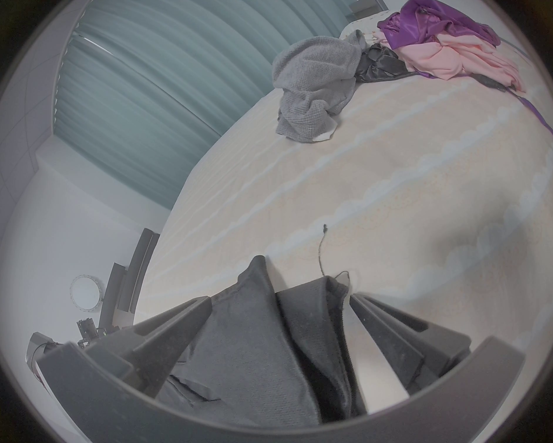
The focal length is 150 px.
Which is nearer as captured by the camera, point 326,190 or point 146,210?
point 326,190

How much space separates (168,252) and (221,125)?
4.169 feet

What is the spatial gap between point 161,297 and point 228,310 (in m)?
0.367

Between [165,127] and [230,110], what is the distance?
73.2 centimetres

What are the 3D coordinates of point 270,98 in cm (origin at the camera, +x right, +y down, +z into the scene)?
(-3.3, -63.0, 65.5)

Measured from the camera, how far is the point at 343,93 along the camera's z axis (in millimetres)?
202

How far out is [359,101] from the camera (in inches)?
7.30

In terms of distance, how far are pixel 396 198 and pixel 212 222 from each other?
1.016ft

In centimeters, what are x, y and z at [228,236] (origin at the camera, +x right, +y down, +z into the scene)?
(-7.7, 2.4, 23.6)

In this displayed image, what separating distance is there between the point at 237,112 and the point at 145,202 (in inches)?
80.76

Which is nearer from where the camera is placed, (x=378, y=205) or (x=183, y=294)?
(x=378, y=205)

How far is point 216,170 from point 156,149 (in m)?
1.612

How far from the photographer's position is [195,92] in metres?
0.980

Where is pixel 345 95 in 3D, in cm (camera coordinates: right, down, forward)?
(11.8, -21.7, 20.4)

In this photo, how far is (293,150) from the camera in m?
0.229

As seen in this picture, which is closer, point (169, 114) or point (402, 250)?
point (402, 250)

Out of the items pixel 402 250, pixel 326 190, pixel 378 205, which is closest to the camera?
pixel 402 250

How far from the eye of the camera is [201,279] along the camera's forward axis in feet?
0.770

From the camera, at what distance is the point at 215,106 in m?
1.104

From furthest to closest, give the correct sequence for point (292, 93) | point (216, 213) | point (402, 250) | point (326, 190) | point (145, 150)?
point (145, 150)
point (216, 213)
point (292, 93)
point (326, 190)
point (402, 250)

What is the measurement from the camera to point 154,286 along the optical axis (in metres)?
0.454

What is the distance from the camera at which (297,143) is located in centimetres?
23.3

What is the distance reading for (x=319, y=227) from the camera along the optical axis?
5.40 inches
